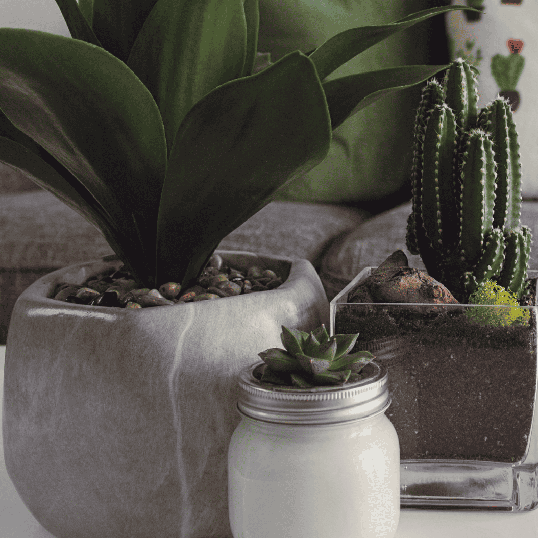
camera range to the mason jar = 58 cm
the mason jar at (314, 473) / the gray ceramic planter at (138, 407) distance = 11 cm
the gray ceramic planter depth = 60 cm
